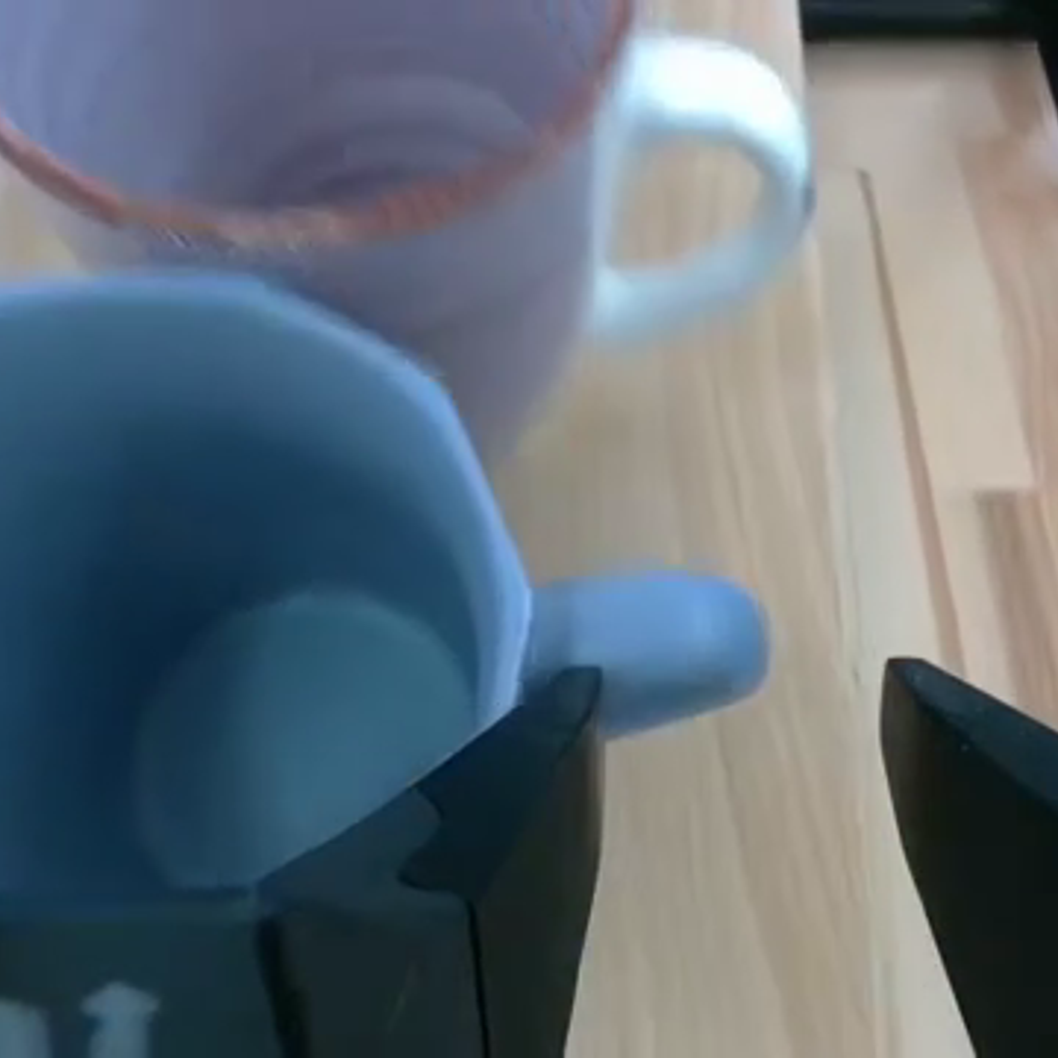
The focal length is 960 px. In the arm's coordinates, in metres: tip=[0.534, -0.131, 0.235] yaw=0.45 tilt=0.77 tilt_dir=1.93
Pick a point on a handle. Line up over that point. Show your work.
Handle: at (695, 92)
Going straight down, the gripper lands at: (669, 808)
Gap right in the picture ≈ -0.005 m, after correcting for the viewing angle (in raw pixels, the point is right of the landing spot)
Gap up in the picture ≈ 0.084 m
Picture right, in the arm's axes = (cos(yaw), sin(yaw)) = (cos(0.45), sin(0.45)) = (0.900, 0.435)
Picture up, in the arm's axes = (-sin(yaw), cos(yaw)) = (-0.435, 0.900)
Move = gap right × picture right + gap up × picture up = -0.005 × (0.900, 0.435) + 0.084 × (-0.435, 0.900) = (-0.041, 0.073) m
Goal = tip + move = (0.534, -0.131) + (-0.041, 0.073) = (0.493, -0.058) m
Distance to move = √((-0.041)² + 0.073²) = 0.084 m
Lined up to begin with (within 0.02 m)? 0.084 ≥ 0.02, so no
